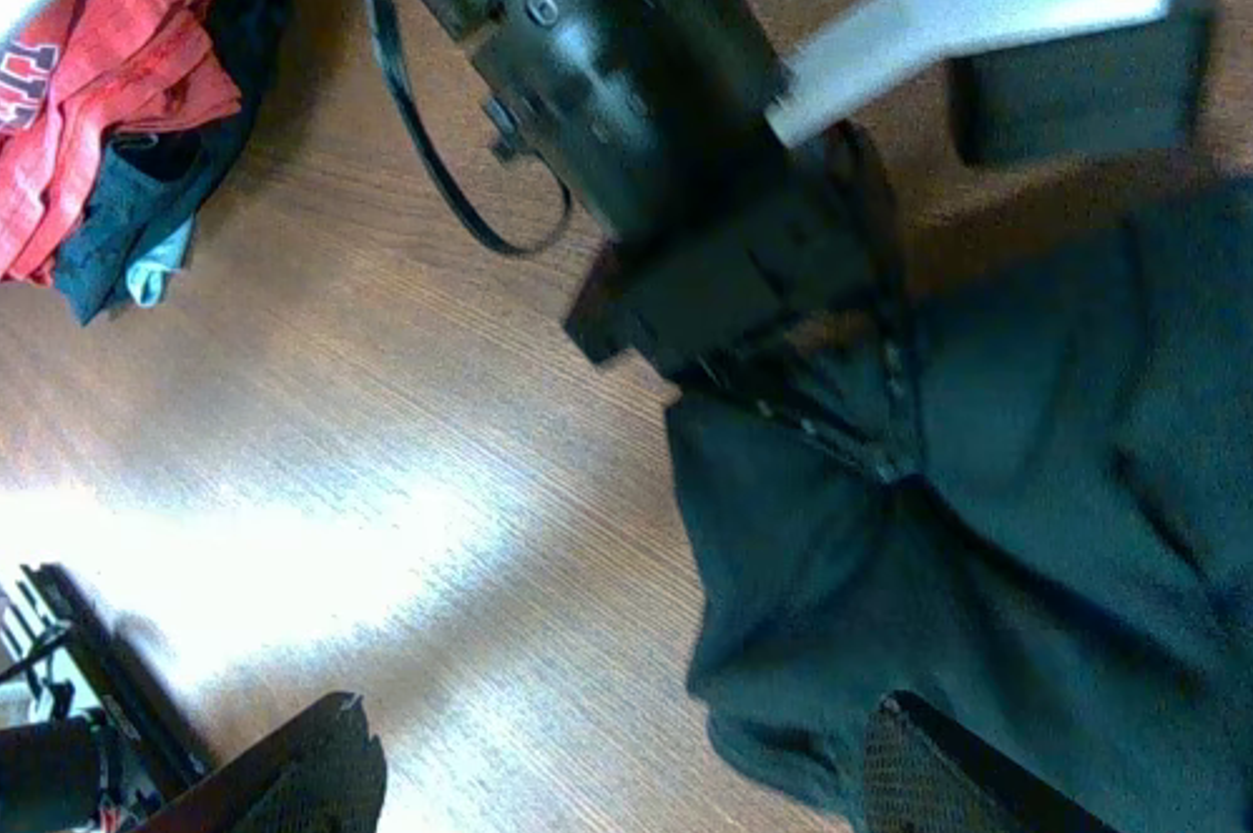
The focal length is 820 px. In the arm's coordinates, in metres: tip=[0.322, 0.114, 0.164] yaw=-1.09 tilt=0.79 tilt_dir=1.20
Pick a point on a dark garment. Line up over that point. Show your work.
Dark garment: pixel (1078, 535)
Where the gripper would land: (938, 629)
Error right in the image ~ 0.036 m
Error up in the image ~ 0.025 m
Image right, in the arm's axes = (cos(yaw), sin(yaw)) = (cos(-1.09), sin(-1.09)) = (0.462, -0.887)
Image up, in the arm's axes = (-sin(yaw), cos(yaw)) = (0.887, 0.462)
Move = error right * image right + error up * image up = 0.036 * (0.462, -0.887) + 0.025 * (0.887, 0.462) = (0.039, -0.020) m
Goal = tip + move = (0.322, 0.114) + (0.039, -0.020) = (0.361, 0.094) m
Distance to move = sqrt(0.039**2 + (-0.020)**2) = 0.044 m
Lined up before moving (within 0.02 m)? 0.044 >= 0.02, so no
